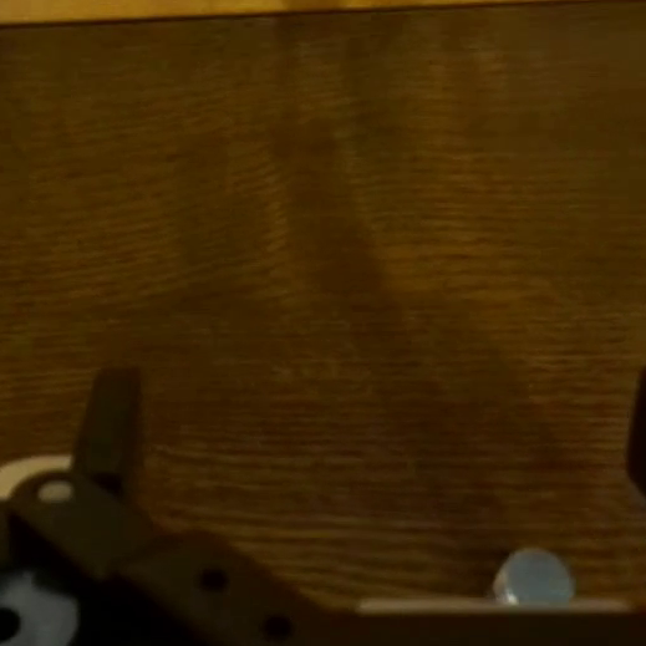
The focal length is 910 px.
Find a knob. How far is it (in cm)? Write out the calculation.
Pixel: (535, 578)
Edge pixels: (494, 577), (574, 577)
Size in the image = 574 − 494 = 80 px
Real size ≈ 1.4 cm
Distance from the camera = focal length × real size ÷ size in the image = 910 × 1.4 ÷ 80 = 15.9 cm
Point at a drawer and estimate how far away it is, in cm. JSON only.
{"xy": [273, 215], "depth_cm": 22.2}
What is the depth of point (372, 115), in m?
0.240
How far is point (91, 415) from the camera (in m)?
0.138
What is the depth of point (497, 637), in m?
0.093
